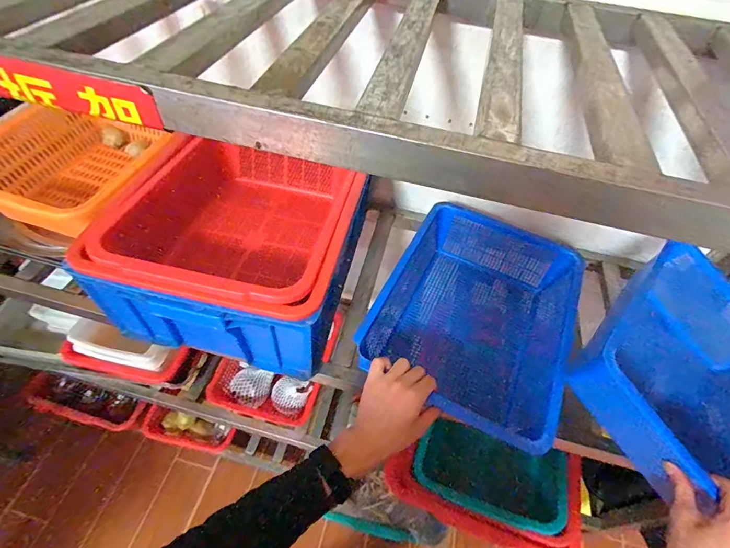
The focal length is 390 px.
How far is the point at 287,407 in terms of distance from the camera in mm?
983

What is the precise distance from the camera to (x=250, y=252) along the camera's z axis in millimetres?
730

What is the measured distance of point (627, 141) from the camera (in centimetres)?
30.8

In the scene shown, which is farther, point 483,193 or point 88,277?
point 88,277

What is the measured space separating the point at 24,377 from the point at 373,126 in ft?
4.79

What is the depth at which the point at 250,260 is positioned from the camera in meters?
0.73

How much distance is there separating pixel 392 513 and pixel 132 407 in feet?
3.02

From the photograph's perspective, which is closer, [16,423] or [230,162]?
[230,162]

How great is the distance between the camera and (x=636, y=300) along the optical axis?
27.50 inches

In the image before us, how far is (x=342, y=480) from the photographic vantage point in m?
0.47

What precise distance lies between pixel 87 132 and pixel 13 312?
64.1 centimetres

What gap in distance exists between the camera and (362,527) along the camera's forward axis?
3.892 ft

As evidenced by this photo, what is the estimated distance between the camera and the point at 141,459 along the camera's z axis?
53.26 inches

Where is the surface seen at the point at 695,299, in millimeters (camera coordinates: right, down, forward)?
(575, 44, 671)

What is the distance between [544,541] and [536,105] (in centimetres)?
83.5

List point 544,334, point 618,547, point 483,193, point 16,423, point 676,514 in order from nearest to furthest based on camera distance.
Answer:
point 483,193, point 676,514, point 544,334, point 16,423, point 618,547

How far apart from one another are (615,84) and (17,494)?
180.3 centimetres

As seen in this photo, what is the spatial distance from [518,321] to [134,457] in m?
1.36

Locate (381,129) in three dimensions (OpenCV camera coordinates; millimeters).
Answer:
(12, -108, 289)

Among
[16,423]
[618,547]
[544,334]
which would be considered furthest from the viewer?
[618,547]

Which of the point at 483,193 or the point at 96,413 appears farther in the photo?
the point at 96,413

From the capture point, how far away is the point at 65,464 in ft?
4.16

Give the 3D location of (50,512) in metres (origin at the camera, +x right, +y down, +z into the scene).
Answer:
(-1.013, 0.766, 1.246)
